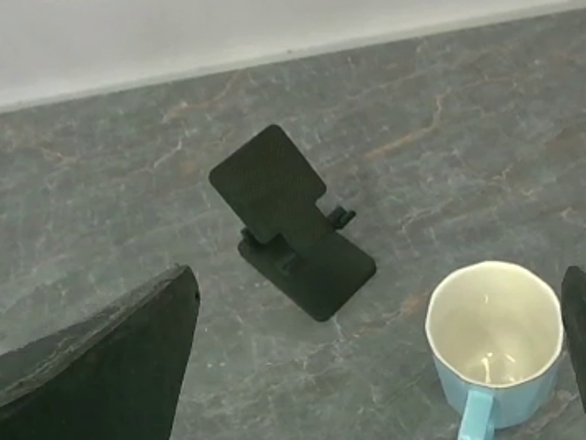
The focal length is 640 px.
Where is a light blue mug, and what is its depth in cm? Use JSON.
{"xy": [493, 320], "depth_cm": 42.0}
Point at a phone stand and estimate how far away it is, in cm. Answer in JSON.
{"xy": [266, 181], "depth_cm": 48.2}
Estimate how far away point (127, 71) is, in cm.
75.6
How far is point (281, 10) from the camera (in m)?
0.72
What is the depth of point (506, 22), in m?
0.72
